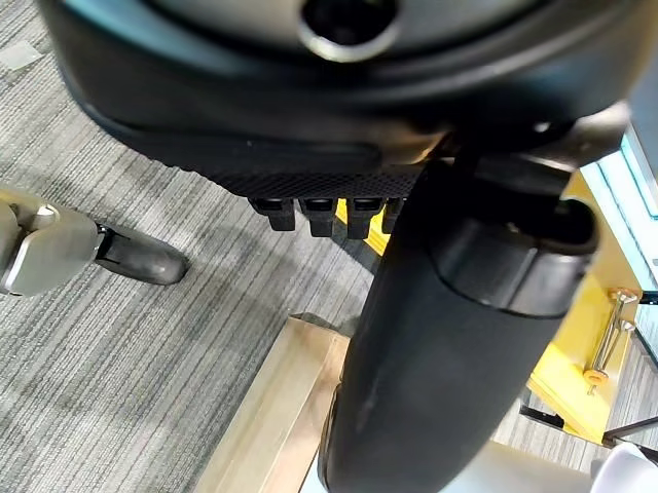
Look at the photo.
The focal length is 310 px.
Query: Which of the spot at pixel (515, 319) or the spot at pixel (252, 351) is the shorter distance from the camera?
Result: the spot at pixel (515, 319)
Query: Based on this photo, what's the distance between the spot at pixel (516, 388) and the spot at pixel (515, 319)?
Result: 2.0 centimeters
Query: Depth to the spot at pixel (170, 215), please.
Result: 48.7 centimeters
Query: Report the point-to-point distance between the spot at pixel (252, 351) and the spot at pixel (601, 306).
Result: 91.0 centimeters
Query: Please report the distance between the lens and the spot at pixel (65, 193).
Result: 43.6 centimeters
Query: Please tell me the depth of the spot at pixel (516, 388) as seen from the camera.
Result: 6.5 centimeters
